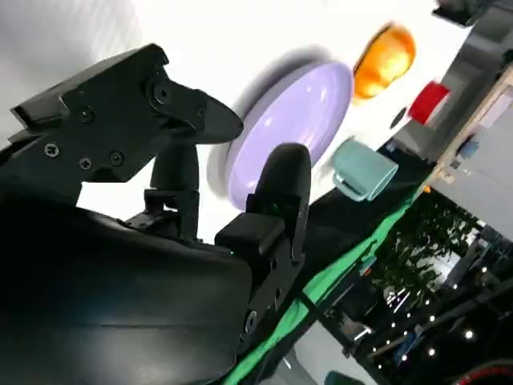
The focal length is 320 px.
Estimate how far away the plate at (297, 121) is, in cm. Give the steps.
Real span ≈ 18.3 cm
Edges: (227, 197), (346, 66)
Apparent span = √((346 - 227)² + (197 - 66)²) = 177 px
Distance from the camera = focal length × real span / apparent span = 320 × 18.3 / 177 = 33.1 cm
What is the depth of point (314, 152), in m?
0.44
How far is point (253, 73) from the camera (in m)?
0.26
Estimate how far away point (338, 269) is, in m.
1.02
